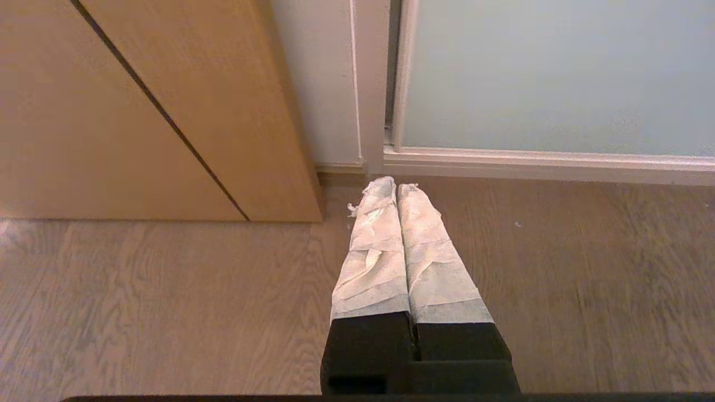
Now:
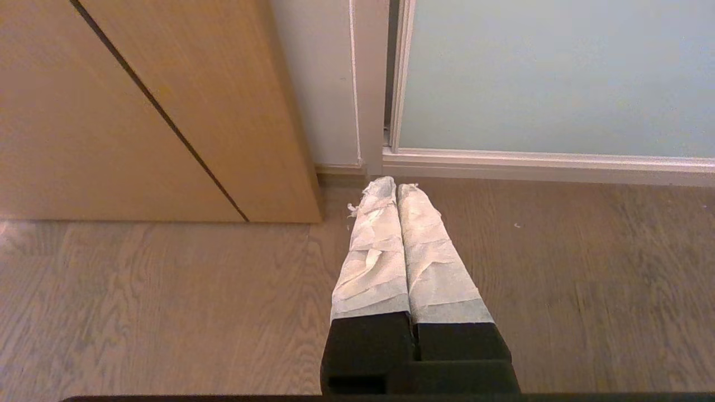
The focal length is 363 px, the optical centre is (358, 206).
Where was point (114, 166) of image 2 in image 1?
[115, 165]
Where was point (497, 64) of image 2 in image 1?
[499, 62]
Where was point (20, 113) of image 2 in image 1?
[20, 112]
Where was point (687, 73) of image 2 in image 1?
[690, 72]
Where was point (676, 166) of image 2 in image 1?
[678, 165]
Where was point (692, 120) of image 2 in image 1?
[695, 119]
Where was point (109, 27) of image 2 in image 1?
[109, 25]
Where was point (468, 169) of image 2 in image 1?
[470, 168]
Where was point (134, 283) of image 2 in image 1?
[135, 282]
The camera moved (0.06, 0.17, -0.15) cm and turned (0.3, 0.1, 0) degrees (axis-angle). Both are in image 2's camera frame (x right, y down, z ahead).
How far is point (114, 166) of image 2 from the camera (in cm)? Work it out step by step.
Match in image 1: (115, 165)
Lens distortion: small
Corrected for the turn = (115, 165) rotated by (-0.3, -0.1, 0) degrees = (114, 167)
Disparity in y = 167 - 166 = 1 px, too small to triangulate
Estimated depth ≈ 53.5 cm
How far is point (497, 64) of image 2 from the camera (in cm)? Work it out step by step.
Match in image 1: (499, 62)
Lens distortion: small
Corrected for the turn = (499, 62) rotated by (-0.3, -0.1, 0) degrees = (498, 64)
Disparity in x = 498 - 497 = 1 px, too small to triangulate
Estimated depth ≈ 52.7 cm
